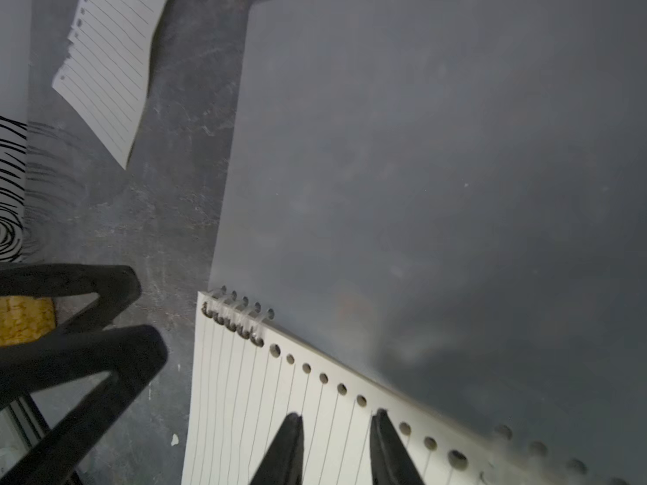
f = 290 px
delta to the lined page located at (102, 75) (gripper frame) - Left: 198 mm, up: 108 mm and forward: 219 mm.
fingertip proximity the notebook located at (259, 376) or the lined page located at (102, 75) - The notebook.
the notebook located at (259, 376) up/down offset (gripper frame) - Down: 35 mm.
